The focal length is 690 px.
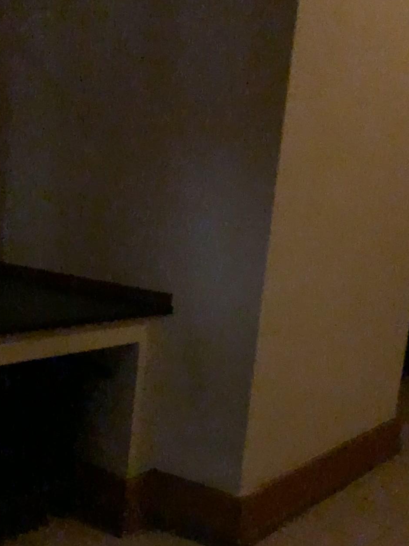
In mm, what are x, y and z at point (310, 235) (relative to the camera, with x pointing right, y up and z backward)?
(426, 150, -2786)

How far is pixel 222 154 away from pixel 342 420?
60.8 inches

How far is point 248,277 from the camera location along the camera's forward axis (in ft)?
8.40

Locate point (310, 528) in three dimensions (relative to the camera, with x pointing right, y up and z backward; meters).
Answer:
(0.44, -1.07, -2.85)

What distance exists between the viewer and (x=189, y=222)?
2.67 m

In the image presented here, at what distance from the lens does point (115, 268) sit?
284 centimetres

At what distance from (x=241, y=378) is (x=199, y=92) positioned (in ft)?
3.56

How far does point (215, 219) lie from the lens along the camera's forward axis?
8.58 feet

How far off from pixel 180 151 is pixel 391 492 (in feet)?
6.41

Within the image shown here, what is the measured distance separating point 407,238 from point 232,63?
166cm

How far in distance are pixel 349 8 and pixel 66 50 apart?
3.76ft

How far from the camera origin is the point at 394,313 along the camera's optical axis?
3.66 metres

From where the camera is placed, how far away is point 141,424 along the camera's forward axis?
8.90ft

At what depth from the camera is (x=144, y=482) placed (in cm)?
274

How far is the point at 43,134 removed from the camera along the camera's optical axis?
2964 mm

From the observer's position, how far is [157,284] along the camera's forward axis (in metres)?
2.75

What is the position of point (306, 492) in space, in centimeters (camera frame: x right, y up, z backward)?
(46, -99, -307)

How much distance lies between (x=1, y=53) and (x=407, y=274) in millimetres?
2346
